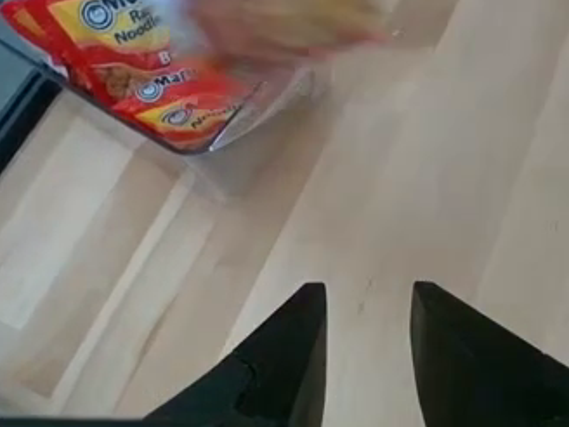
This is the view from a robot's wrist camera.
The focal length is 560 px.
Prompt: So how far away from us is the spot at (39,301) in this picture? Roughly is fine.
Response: 42 centimetres

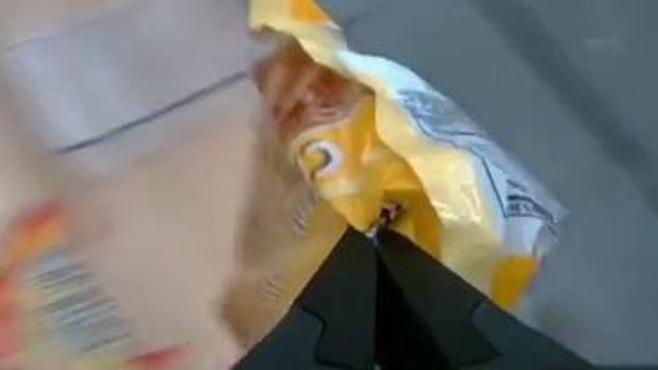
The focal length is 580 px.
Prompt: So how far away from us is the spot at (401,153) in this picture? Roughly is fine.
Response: 10 centimetres

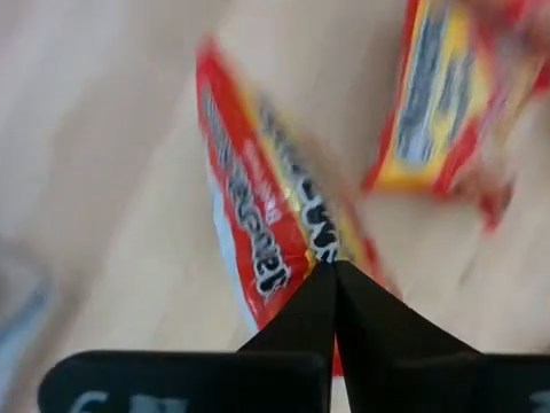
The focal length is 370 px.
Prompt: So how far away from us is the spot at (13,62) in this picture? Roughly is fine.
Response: 22 centimetres

